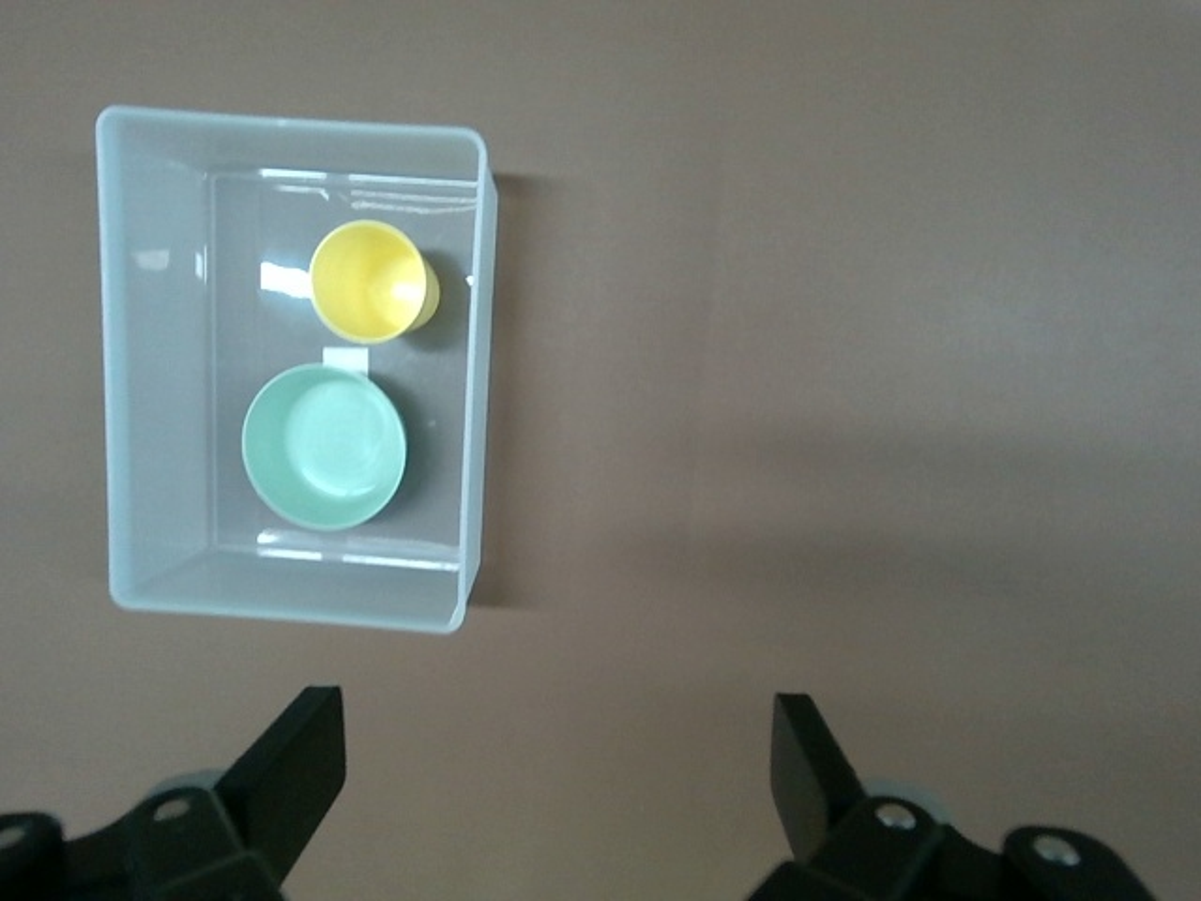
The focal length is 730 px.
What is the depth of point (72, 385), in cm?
56.9
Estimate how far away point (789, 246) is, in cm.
54.1
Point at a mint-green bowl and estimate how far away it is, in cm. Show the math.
Pixel: (323, 432)
Edges: (242, 431), (404, 464)
Size in pixels = √((404 − 242)² + (464 − 431)²) = 165 px
True size ≈ 11.8 cm
Distance from the camera = focal length × true size / size in pixels = 730 × 11.8 / 165 = 52.2 cm
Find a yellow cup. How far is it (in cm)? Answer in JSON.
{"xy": [372, 280], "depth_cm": 54.5}
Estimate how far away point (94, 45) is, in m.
0.53
